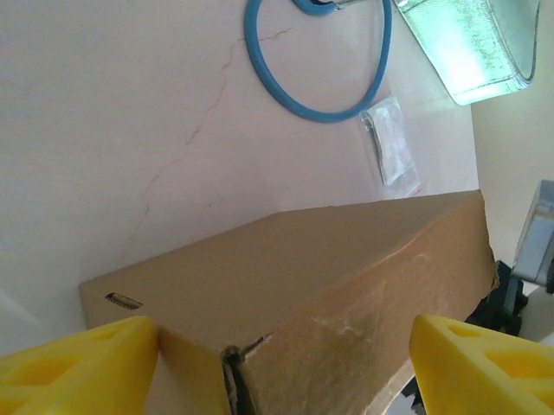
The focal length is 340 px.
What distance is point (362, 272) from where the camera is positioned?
3.90 inches

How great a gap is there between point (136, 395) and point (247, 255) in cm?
7.7

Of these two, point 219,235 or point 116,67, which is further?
point 219,235

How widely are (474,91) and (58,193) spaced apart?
20.70 inches

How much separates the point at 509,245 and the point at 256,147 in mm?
560

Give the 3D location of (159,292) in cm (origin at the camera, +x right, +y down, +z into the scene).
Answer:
(-4.4, 3.2, 12.7)

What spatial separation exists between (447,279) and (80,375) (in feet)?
0.406

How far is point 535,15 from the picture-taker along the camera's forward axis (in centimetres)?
50.4

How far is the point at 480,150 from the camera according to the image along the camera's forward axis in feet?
2.006

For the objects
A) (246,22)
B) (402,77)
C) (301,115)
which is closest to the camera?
(246,22)

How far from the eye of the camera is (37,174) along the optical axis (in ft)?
0.562

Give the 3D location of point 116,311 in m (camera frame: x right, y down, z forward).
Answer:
(-0.061, 0.040, 0.128)

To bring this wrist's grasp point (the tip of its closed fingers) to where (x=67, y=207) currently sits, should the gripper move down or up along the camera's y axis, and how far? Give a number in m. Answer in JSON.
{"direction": "up", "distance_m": 0.034}

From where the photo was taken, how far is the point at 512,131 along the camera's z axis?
0.576m

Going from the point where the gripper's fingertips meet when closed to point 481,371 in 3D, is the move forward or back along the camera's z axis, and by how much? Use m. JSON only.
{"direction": "back", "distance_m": 0.031}

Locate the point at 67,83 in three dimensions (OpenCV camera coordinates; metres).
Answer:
(-0.113, -0.067, 0.182)

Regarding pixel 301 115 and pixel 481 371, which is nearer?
pixel 481 371

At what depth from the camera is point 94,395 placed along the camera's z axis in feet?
0.215

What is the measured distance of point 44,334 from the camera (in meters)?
0.170

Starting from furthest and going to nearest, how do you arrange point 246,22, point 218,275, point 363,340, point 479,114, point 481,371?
point 479,114
point 246,22
point 218,275
point 363,340
point 481,371

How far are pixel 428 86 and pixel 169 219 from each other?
1.337 ft

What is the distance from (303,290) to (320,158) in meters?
0.229

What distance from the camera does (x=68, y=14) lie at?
184mm

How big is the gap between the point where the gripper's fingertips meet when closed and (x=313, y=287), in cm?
1.5

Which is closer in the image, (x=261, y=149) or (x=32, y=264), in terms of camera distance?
(x=32, y=264)

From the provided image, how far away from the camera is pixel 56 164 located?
0.581 feet

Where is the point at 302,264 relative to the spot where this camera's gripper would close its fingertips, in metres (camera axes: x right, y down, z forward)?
(0.007, -0.015, 0.026)
